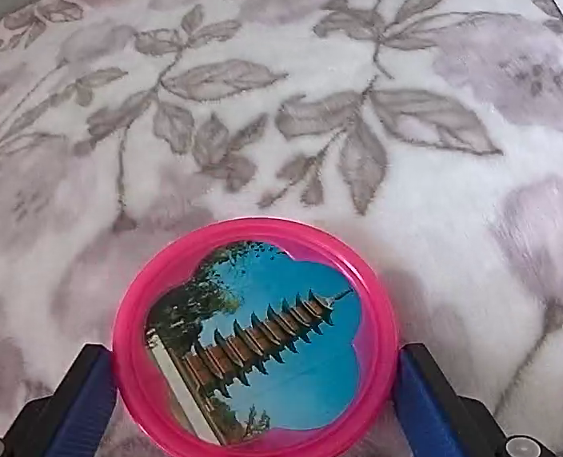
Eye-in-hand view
The z-distance from the camera to the spot at pixel <195, 25> is 23.7cm.
The z-distance from the camera to the spot at pixel <29, 264> is 17.7cm.
Judging by eye, the spot at pixel <181, 403> is 10.8cm from the camera.
The spot at pixel <508, 171> has a depth from the camera of 14.0cm.
